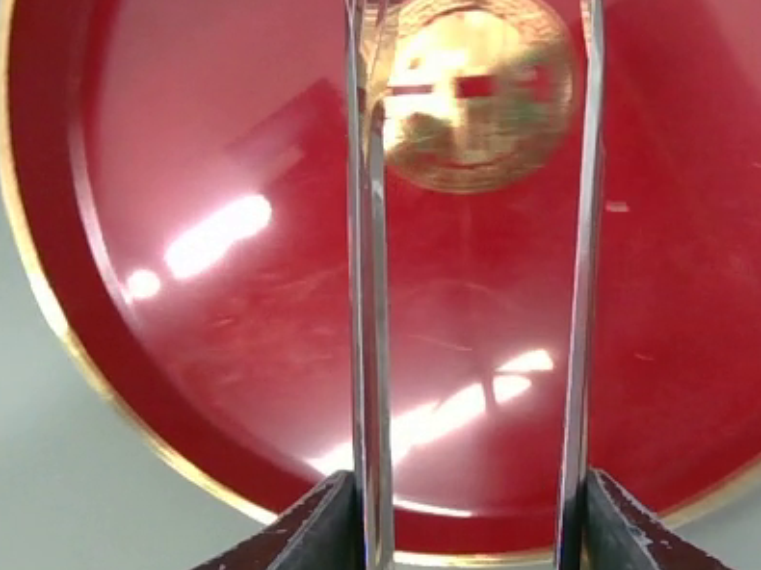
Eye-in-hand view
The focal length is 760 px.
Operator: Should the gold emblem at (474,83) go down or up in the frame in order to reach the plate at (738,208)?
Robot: down
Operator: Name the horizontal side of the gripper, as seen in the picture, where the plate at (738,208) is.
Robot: right
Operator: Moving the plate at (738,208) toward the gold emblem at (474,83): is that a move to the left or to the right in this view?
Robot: left
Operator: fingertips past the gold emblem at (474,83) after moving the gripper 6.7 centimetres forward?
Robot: no
